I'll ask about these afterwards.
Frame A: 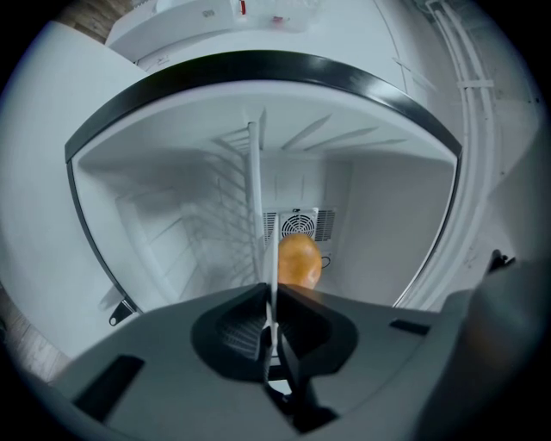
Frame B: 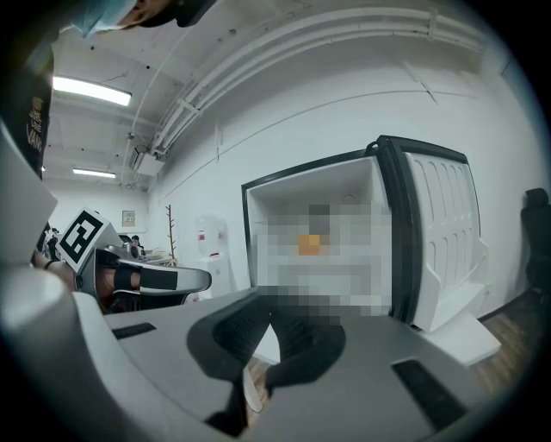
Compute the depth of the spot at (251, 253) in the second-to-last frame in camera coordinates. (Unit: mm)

336 millimeters

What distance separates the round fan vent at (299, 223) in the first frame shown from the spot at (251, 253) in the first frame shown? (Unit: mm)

147 millimeters

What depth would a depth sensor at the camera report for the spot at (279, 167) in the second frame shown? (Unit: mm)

1140 millimeters

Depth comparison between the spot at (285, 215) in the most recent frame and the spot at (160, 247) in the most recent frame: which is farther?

the spot at (160, 247) in the most recent frame

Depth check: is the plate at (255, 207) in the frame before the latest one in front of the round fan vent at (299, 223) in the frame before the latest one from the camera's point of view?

yes

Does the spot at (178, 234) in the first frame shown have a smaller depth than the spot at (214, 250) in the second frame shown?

yes

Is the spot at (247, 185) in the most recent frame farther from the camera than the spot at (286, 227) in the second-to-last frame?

yes

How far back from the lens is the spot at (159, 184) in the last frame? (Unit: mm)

2779 millimeters

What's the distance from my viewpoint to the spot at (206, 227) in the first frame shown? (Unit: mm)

293 millimeters

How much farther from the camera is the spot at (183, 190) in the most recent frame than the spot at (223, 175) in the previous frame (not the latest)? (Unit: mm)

1778 millimeters

